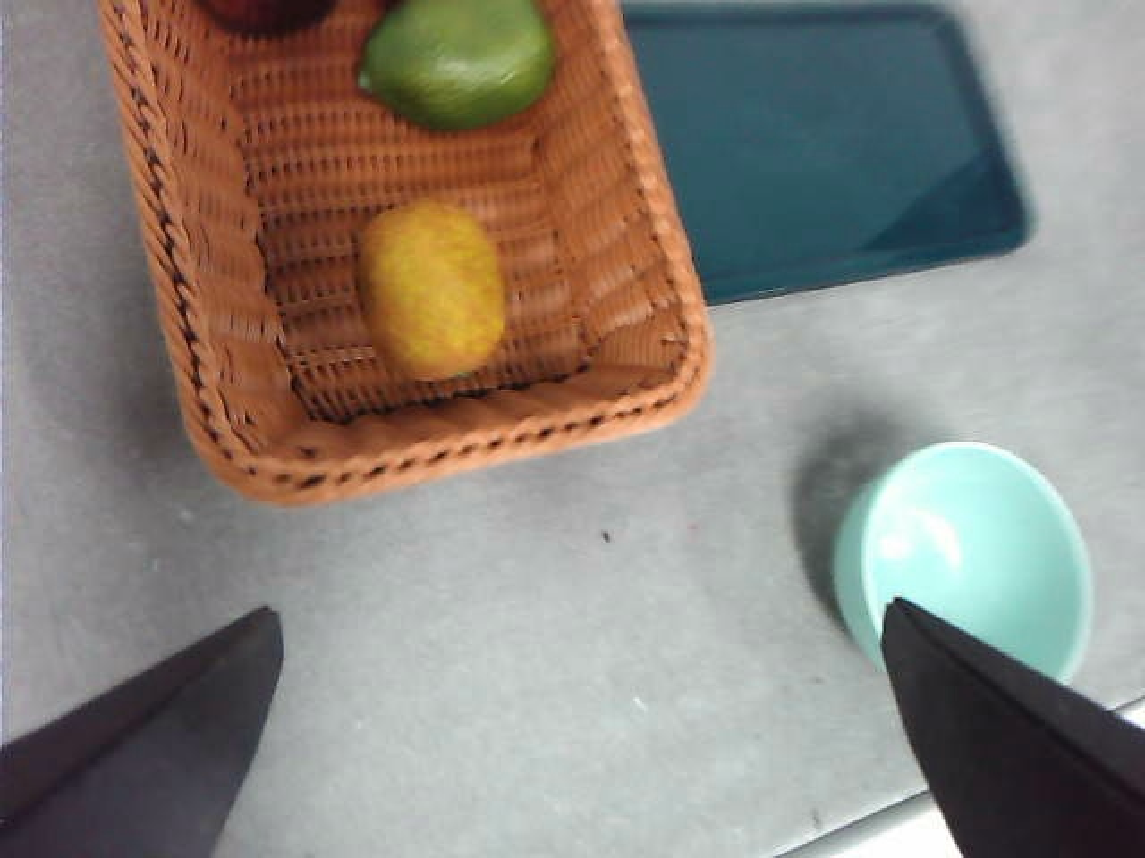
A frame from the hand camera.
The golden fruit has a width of 5.4 cm.
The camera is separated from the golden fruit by 30.5 cm.
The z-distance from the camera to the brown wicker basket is 27.5 cm.
